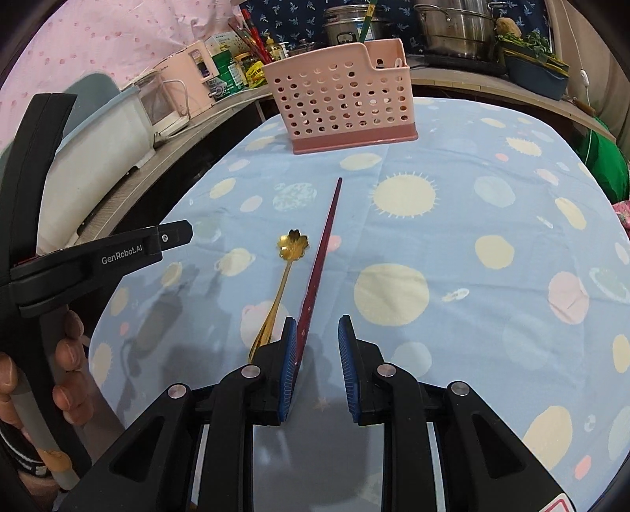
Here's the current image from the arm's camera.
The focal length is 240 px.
A string stretched from the dark red chopstick near (x=320, y=252) to the spot at (x=154, y=289) would measure 200 mm.
A string stretched from the pink perforated plastic utensil holder near (x=339, y=101) to the spot at (x=322, y=240) would measure 192 mm.
A string stretched from the flower-shaped bowl near (x=291, y=245) to the spot at (x=454, y=149) would measure 233 mm.
